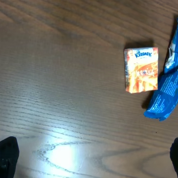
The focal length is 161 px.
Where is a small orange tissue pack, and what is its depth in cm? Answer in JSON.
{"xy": [142, 69], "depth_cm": 26.7}
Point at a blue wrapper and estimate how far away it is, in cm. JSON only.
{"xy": [176, 67], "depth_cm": 28.6}
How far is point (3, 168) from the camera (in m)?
0.083
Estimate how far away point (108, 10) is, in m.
0.262
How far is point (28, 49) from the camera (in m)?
0.251
